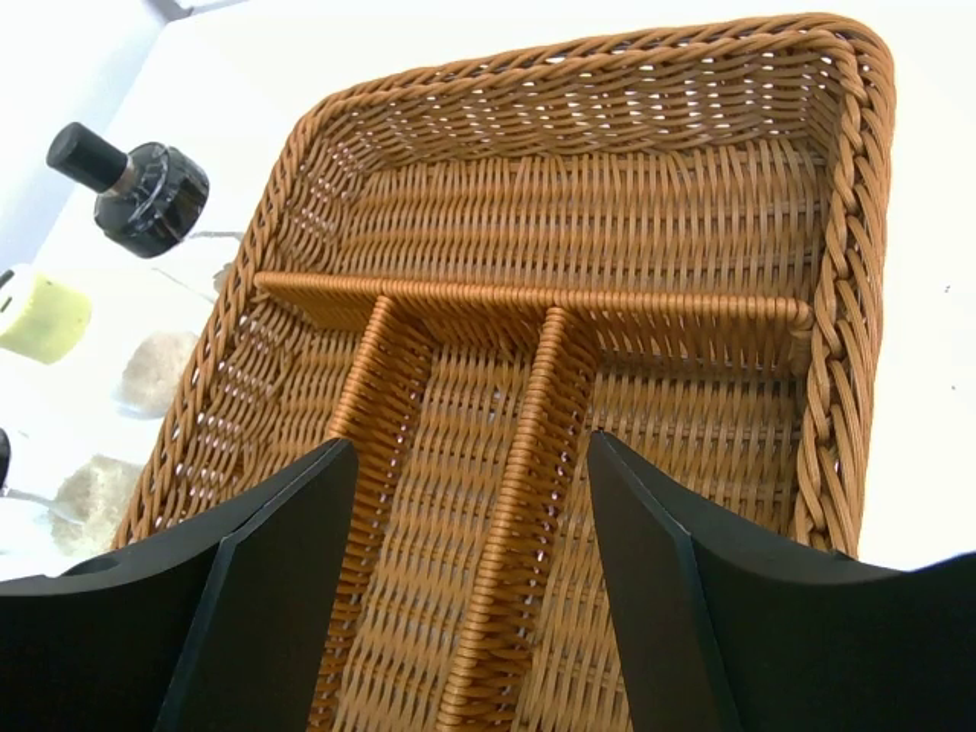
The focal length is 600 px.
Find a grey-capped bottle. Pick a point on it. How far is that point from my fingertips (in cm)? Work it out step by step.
Where the fingertips would meet: at (470, 449), depth ≈ 14.9 cm
Grey-capped bottle: at (150, 189), depth ≈ 29.3 cm
Forward = object depth − fingertip depth = 29.3 − 14.9 = 14.4 cm
Right of the fingertips ≈ -16.3 cm
Down from the fingertips ≈ -10.9 cm
Straight-line distance = √(forward² + right² + down²) = √(14.4² + (-16.3)² + (-10.9)²) = 24.3 cm
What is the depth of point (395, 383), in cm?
28.1
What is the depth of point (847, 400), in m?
0.170
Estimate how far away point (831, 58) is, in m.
0.220
